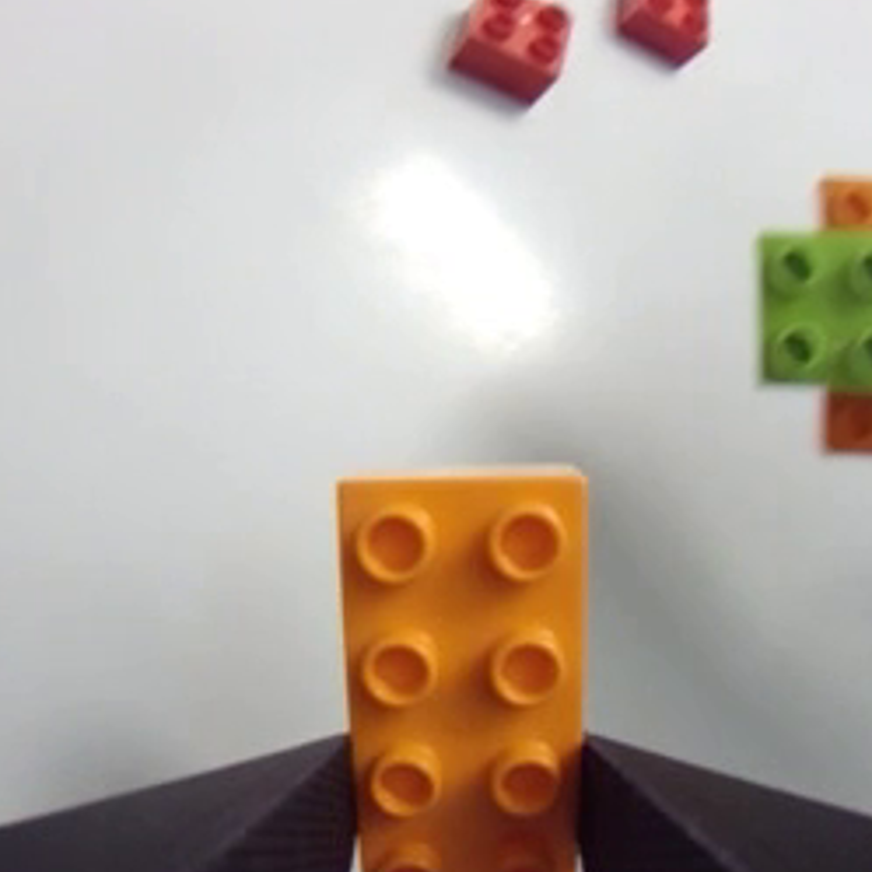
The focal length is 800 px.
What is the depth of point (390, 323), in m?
0.21
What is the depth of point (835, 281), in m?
0.14
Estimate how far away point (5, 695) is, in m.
0.16
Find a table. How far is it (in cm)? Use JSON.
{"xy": [78, 288], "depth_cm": 17.3}
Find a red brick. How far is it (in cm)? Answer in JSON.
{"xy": [513, 36], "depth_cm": 20.9}
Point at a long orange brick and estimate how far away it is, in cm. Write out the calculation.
Location: (467, 674)
Edges: (344, 689), (583, 689)
Size in the image = 583 − 344 = 239 px
Actual size ≈ 3.1 cm
Distance = focal length × actual size ÷ size in the image = 800 × 3.1 ÷ 239 = 10.4 cm
